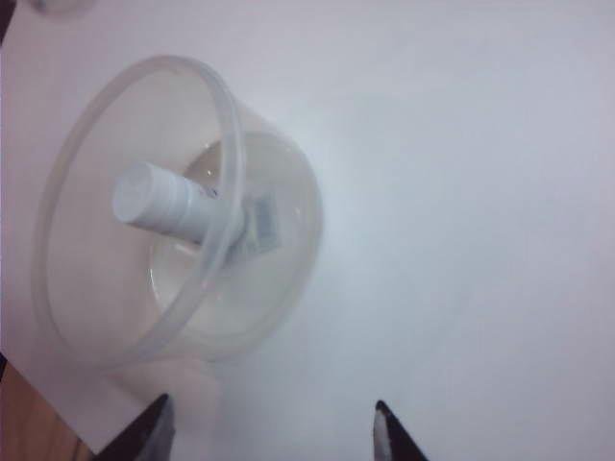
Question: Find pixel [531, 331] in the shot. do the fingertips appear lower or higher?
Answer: Lower.

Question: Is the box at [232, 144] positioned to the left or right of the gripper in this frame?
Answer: Left.

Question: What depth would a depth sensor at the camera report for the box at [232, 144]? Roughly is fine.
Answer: About 17 centimetres.

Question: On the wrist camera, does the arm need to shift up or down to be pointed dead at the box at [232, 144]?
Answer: Up.

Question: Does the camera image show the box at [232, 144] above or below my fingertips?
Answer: Above.

